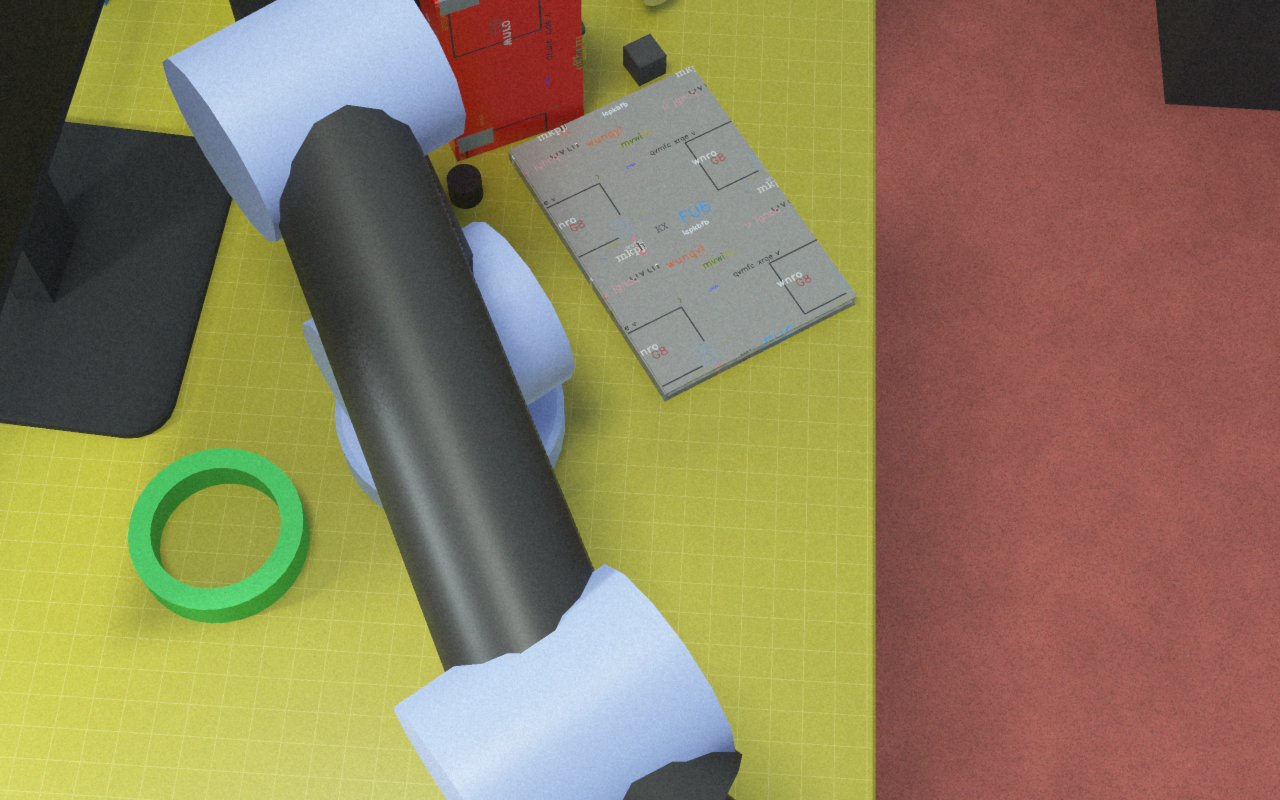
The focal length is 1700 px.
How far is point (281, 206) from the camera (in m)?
0.831
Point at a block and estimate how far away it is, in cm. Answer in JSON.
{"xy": [644, 59], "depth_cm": 115.4}
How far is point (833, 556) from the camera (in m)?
1.022
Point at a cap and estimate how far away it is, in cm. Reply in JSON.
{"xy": [465, 186], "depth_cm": 111.0}
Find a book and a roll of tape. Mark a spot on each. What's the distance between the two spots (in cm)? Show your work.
Book: pixel (680, 231), depth ≈ 110.8 cm
Roll of tape: pixel (187, 484), depth ≈ 101.9 cm
Offset across the image ≈ 33.8 cm
Depth offset = 110.8 - 101.9 = 8.9 cm
Distance = √(offset across the image² + depth offset²) = √(33.8² + 8.9²) = 35.0 cm
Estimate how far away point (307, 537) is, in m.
1.015
